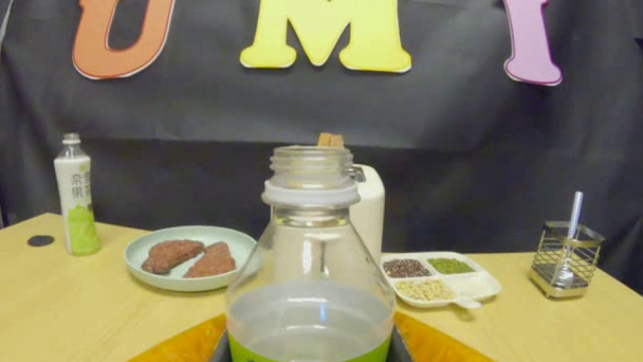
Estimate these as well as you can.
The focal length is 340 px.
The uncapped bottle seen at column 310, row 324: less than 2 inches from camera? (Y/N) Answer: N
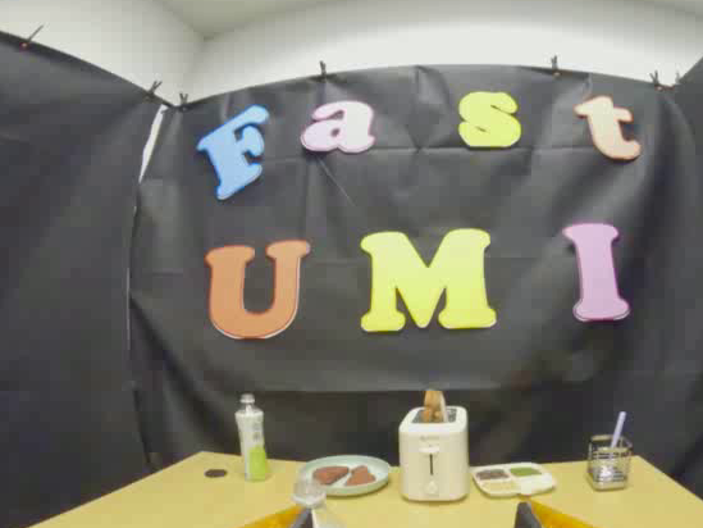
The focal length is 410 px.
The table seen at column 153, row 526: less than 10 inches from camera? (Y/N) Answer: N
